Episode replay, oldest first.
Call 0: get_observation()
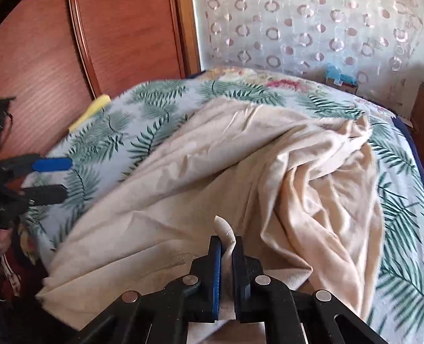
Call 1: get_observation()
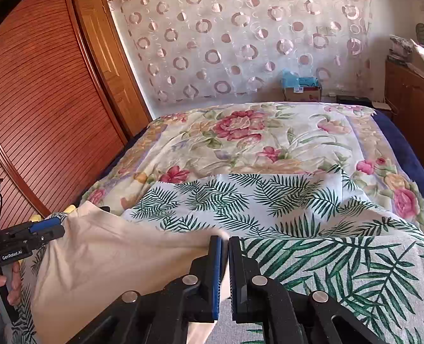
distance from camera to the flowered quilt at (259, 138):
34.1 inches.
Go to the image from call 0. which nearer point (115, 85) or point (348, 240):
Point (348, 240).
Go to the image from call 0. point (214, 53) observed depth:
79.5 inches.
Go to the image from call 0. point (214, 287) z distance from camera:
2.9 inches.
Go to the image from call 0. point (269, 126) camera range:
8.8 inches.
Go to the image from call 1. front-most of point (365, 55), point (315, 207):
Point (315, 207).
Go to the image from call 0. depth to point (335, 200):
5.8 inches.
